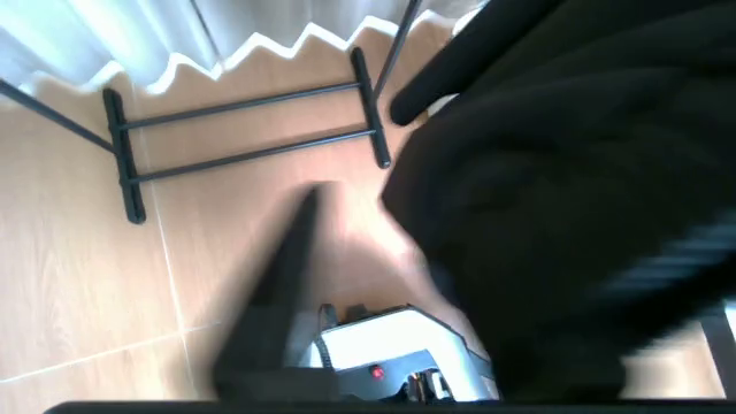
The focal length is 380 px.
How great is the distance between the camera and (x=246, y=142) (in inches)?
45.10

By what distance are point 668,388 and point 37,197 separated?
1983 mm

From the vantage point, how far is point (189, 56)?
1.095 m

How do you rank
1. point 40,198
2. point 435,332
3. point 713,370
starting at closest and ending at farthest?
1. point 435,332
2. point 40,198
3. point 713,370

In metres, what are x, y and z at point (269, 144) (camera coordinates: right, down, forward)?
(-0.296, -0.194, 1.155)

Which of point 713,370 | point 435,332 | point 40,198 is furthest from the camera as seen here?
point 713,370

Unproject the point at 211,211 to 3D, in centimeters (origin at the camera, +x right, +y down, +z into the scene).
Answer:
(-45.3, 1.0, 109.7)

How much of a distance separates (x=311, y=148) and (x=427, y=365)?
2.299 feet

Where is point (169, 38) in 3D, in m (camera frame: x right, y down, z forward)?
(-0.539, -0.464, 1.023)

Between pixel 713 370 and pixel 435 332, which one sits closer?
pixel 435 332

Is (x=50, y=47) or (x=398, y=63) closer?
(x=50, y=47)

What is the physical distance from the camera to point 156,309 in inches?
40.40

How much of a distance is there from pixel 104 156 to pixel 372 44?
892 mm

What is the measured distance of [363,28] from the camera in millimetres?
1255

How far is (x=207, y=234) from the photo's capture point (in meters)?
1.084

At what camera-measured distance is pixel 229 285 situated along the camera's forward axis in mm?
1069

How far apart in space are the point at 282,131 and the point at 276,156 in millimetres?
83

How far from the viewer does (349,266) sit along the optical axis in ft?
3.706

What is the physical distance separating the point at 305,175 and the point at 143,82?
54.9cm

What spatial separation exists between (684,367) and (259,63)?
66.45 inches

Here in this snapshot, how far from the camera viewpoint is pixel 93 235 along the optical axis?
1.037 meters

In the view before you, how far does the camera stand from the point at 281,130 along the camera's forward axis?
3.827ft

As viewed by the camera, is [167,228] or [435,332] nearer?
[435,332]
